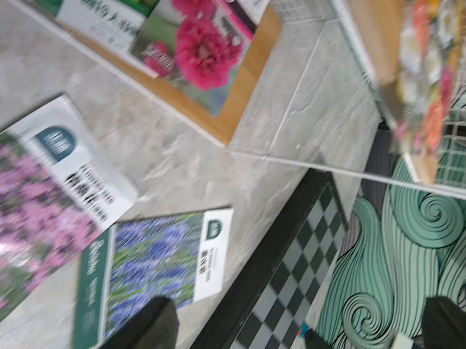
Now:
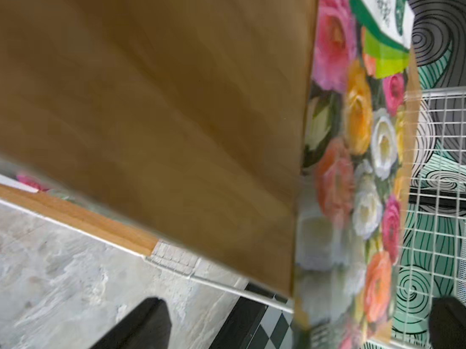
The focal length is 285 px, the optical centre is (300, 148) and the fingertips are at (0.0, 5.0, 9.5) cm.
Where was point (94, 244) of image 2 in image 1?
[190, 130]
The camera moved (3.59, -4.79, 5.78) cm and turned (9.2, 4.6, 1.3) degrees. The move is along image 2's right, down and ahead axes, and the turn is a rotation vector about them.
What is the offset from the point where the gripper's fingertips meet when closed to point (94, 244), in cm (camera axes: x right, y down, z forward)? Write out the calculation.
In image 1: (190, 130)
Lens distortion: small
Without the rotation = (190, 130) rotated by (-9.2, -4.6, -1.3) degrees = (162, 179)
Shift in x = 162 - 94 = 68 px
Pixels from centre = 162 - 300 = -138 px
Depth = (focal length * move right - pixels from centre * move ahead) / shift = (285 * 3.59 - (-138) * 5.78) / 68 = (1023.15 - (-797.64)) / 68 = 1820.79 / 68 = 26.8 cm
Right of the camera ~ -19.3 cm
Down from the camera ~ 8.4 cm
Offset = (right, down, depth) - fingertips = (-19.3, 8.4, 26.8) - (0.0, 5.0, 9.5) = (-19.3, 3.4, 17.3) cm
Between the fingers? no
